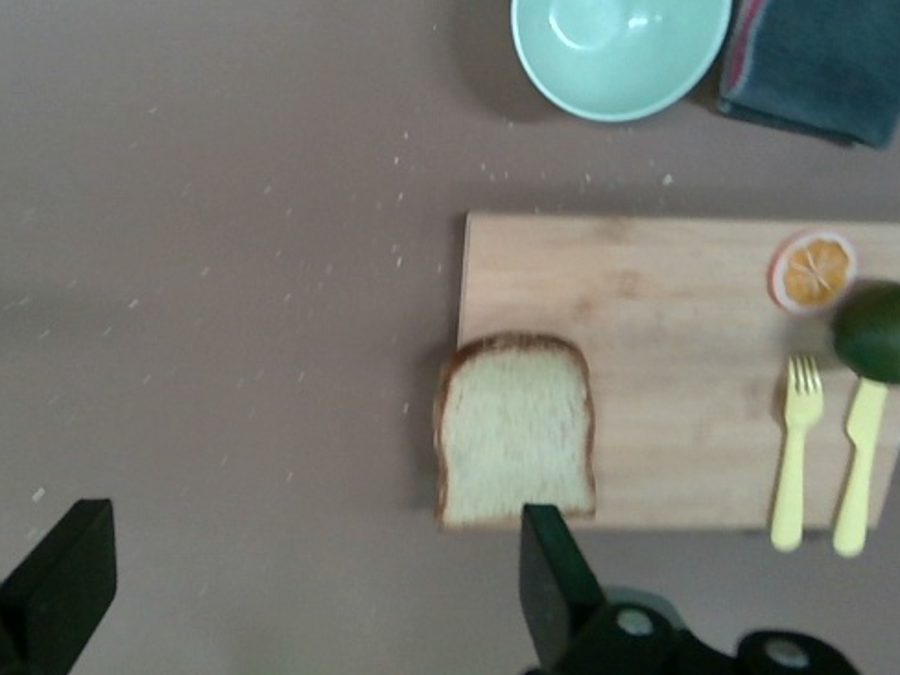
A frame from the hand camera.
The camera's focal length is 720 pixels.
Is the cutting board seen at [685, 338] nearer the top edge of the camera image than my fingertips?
Yes
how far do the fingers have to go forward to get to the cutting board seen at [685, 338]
12.6 in
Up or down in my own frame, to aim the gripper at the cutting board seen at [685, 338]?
Down
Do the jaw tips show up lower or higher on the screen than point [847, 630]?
Higher
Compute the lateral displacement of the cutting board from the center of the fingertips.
Right 9.0 in
